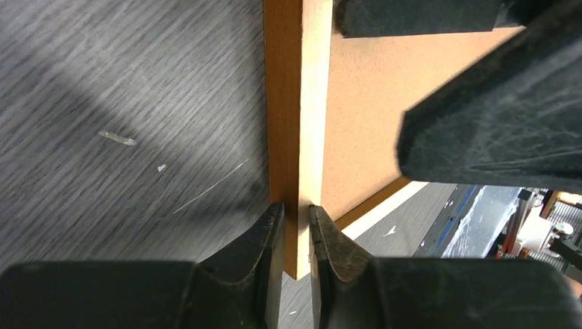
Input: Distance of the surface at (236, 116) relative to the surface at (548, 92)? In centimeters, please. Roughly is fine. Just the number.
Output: 10
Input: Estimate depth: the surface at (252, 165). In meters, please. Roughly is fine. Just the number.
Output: 0.14
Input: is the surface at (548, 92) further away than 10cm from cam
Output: No.
